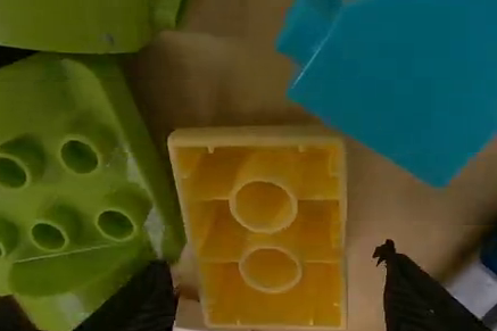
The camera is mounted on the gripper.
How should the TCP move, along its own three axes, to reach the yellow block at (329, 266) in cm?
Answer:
1.1 cm right, 0.3 cm up and 0.1 cm forward to reach the yellow block.
